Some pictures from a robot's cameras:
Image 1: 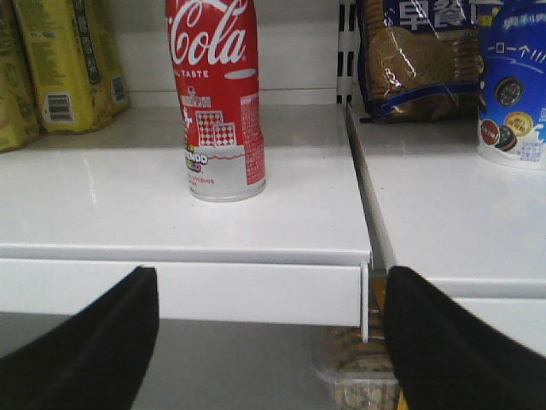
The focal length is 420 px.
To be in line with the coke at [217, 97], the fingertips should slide 30 mm left.
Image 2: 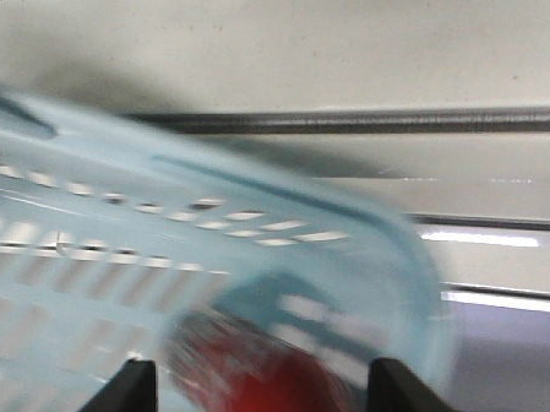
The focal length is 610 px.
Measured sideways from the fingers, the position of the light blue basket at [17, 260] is 133 mm left.
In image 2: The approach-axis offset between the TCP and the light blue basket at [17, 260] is 214 mm.
